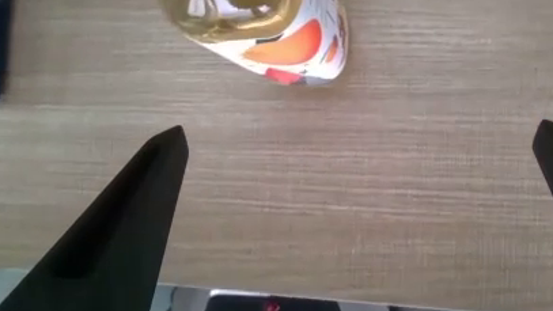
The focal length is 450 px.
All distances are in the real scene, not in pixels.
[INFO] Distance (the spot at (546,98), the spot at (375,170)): 11.5 centimetres
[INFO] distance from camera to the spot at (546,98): 25.8 centimetres
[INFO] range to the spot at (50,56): 37.3 centimetres
